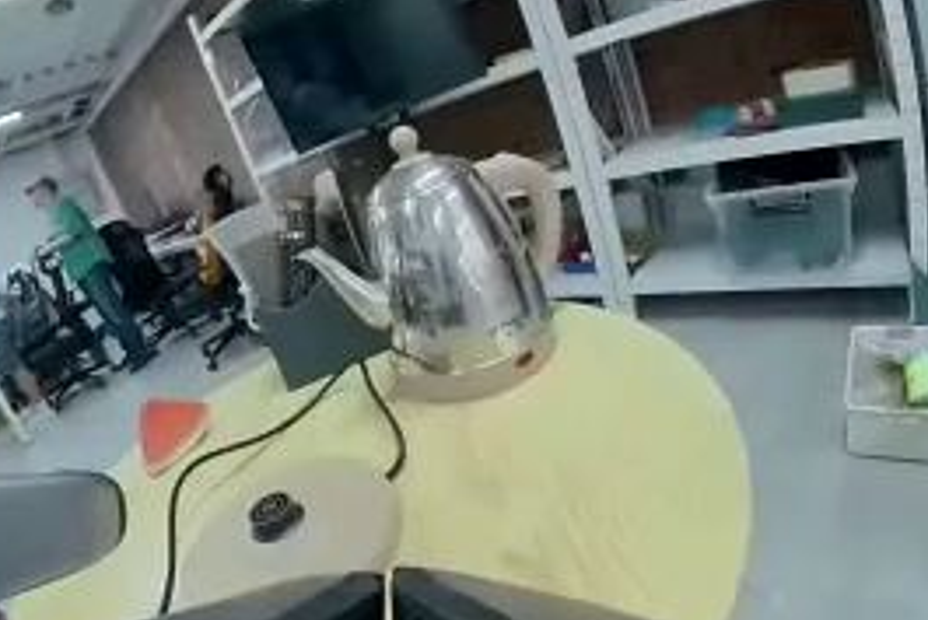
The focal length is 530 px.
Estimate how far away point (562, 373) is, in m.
0.427
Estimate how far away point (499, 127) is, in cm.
253.5
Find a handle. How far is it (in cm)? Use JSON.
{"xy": [506, 173], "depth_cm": 47.1}
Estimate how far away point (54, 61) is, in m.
4.356
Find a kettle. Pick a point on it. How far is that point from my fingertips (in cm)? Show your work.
Where the fingertips would meet: pixel (357, 552), depth: about 10.7 cm
Kettle: pixel (464, 310), depth: about 41.7 cm
Ahead = object depth - fingertip depth = 41.7 - 10.7 = 31.0 cm
Right of the fingertips: about 6.5 cm
Down from the fingertips: about -4.8 cm
Distance = sqrt(ahead^2 + right^2 + down^2) = sqrt(31.0^2 + 6.5^2 + (-4.8)^2) = 32.0 cm
